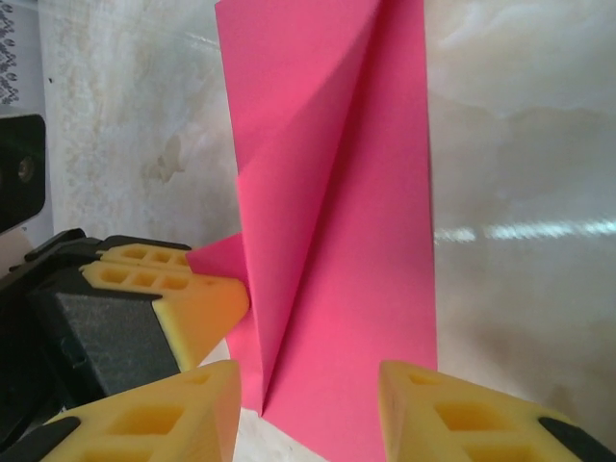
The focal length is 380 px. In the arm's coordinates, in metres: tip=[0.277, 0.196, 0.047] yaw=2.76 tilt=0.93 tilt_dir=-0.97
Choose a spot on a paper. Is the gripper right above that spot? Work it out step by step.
Paper: at (330, 252)
Going straight down, the gripper lands at: (400, 348)
Error right in the image ≈ -0.029 m
Error up in the image ≈ 0.029 m
Image right, in the arm's axes = (cos(yaw), sin(yaw)) = (cos(2.76), sin(2.76)) = (-0.928, 0.372)
Image up, in the arm's axes = (-sin(yaw), cos(yaw)) = (-0.372, -0.928)
Move = error right × image right + error up × image up = -0.029 × (-0.928, 0.372) + 0.029 × (-0.372, -0.928) = (0.016, -0.038) m
Goal = tip + move = (0.277, 0.196) + (0.016, -0.038) = (0.293, 0.158) m
Length of the move = √(0.016² + (-0.038)²) = 0.041 m
Lined up (within 0.02 m)? 0.041 ≥ 0.02, so no
